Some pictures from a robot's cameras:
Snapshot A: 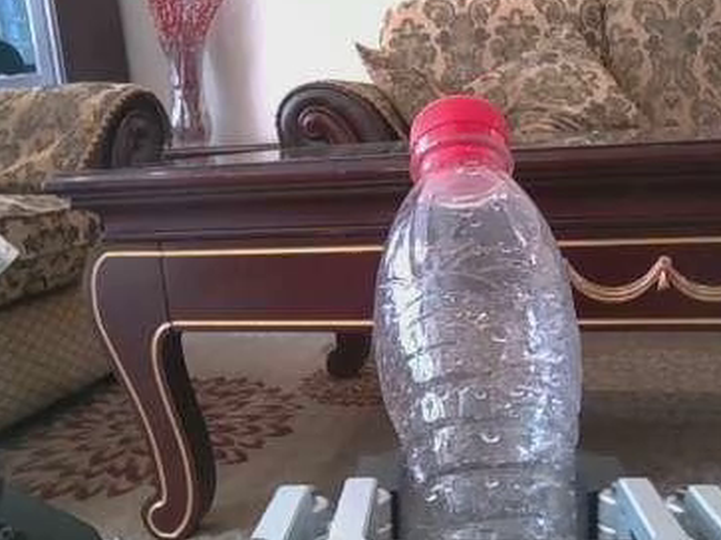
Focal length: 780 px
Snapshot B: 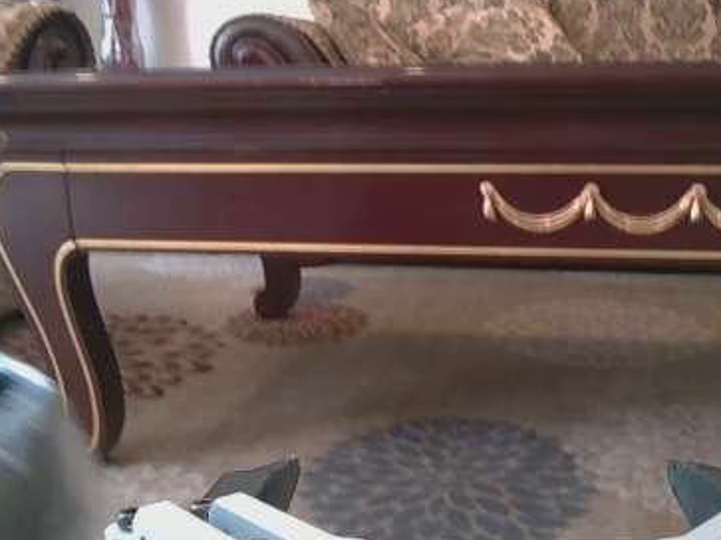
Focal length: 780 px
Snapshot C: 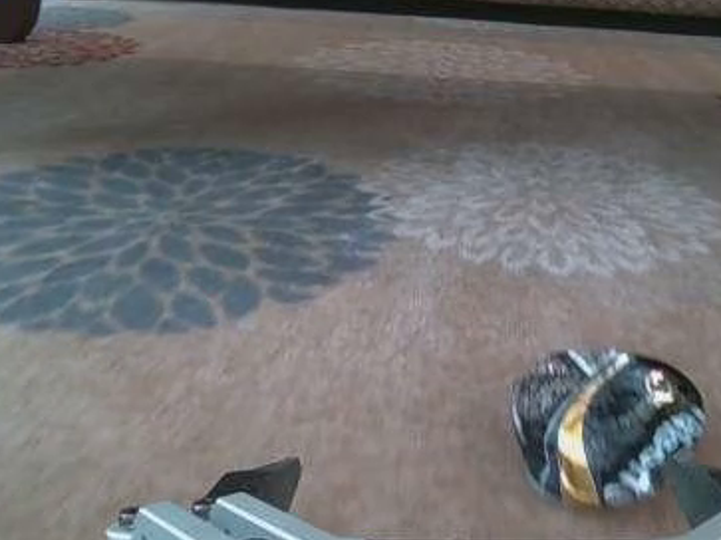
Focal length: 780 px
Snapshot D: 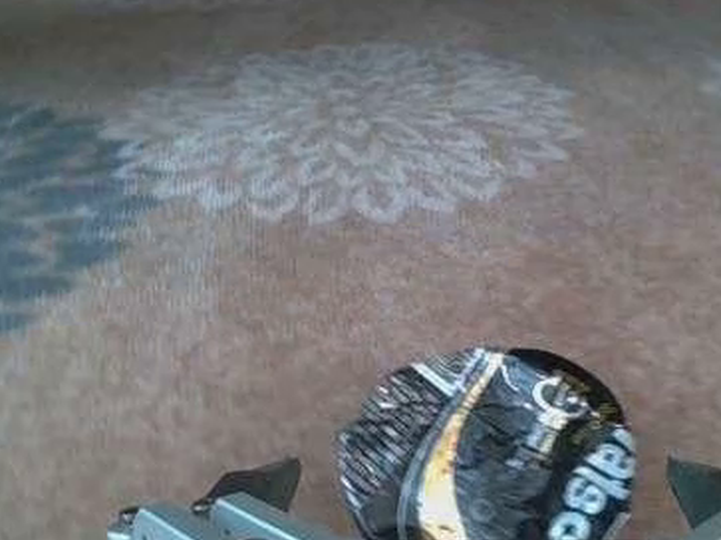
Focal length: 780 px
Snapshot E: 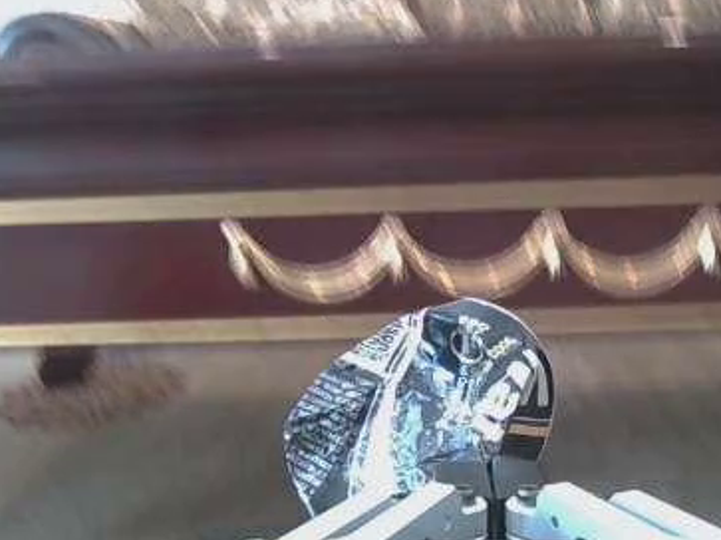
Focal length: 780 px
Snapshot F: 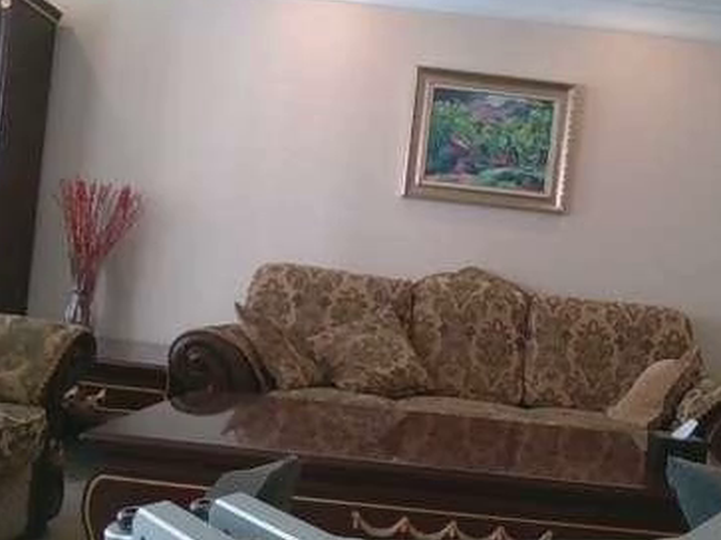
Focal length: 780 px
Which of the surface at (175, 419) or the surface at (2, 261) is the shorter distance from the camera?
surface at (175, 419)
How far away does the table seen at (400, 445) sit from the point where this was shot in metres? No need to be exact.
1.9
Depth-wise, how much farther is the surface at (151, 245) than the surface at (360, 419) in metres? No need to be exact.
1.7
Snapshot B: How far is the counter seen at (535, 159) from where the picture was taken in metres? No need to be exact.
0.8
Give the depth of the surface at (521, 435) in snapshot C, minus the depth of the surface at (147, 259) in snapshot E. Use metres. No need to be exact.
-0.2
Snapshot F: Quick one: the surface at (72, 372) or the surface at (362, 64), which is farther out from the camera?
surface at (362, 64)
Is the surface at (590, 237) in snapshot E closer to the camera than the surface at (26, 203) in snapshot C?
yes
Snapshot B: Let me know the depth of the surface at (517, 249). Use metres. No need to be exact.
0.8
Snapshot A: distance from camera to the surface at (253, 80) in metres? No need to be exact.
3.2
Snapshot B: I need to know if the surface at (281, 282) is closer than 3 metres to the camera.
yes
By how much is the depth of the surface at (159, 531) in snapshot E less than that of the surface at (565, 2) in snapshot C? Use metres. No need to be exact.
0.7
